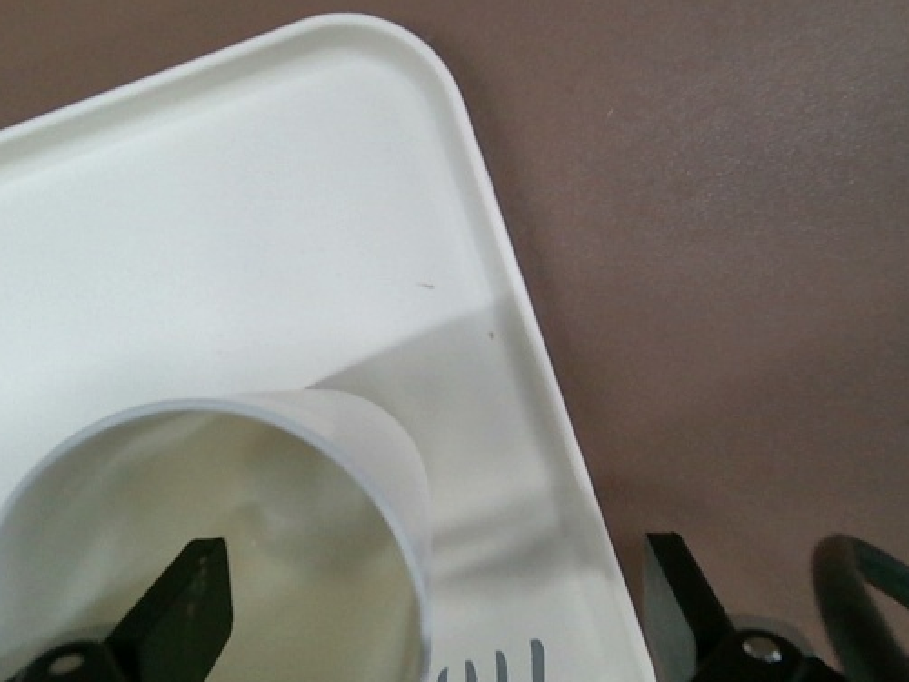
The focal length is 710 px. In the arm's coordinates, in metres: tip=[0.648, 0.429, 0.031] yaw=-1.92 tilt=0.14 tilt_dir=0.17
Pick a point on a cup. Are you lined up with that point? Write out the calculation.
Cup: pixel (306, 477)
Going straight down, the gripper lands at: (443, 528)
Offset right in the image ≈ -0.039 m
Offset up in the image ≈ 0.009 m
Image right, in the arm's axes = (cos(yaw), sin(yaw)) = (cos(-1.92), sin(-1.92)) = (-0.342, -0.940)
Image up, in the arm's axes = (-sin(yaw), cos(yaw)) = (0.940, -0.342)
Move = offset right × image right + offset up × image up = -0.039 × (-0.342, -0.940) + 0.009 × (0.940, -0.342) = (0.022, 0.034) m
Target = tip + move = (0.648, 0.429) + (0.022, 0.034) = (0.670, 0.463) m
Distance to move = √(0.022² + 0.034²) = 0.040 m
Lined up (within 0.02 m)? 0.040 ≥ 0.02, so no
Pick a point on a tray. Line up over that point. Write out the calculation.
Tray: pixel (266, 215)
Going straight down, the gripper lands at: (443, 528)
Offset right in the image ≈ -0.050 m
Offset up in the image ≈ 0.081 m
Image right, in the arm's axes = (cos(yaw), sin(yaw)) = (cos(-1.92), sin(-1.92)) = (-0.342, -0.940)
Image up, in the arm's axes = (-sin(yaw), cos(yaw)) = (0.940, -0.342)
Move = offset right × image right + offset up × image up = -0.050 × (-0.342, -0.940) + 0.081 × (0.940, -0.342) = (0.093, 0.019) m
Target = tip + move = (0.648, 0.429) + (0.093, 0.019) = (0.741, 0.448) m
Distance to move = √(0.093² + 0.019²) = 0.095 m
Lined up before moving (within 0.02 m)? 0.095 ≥ 0.02, so no
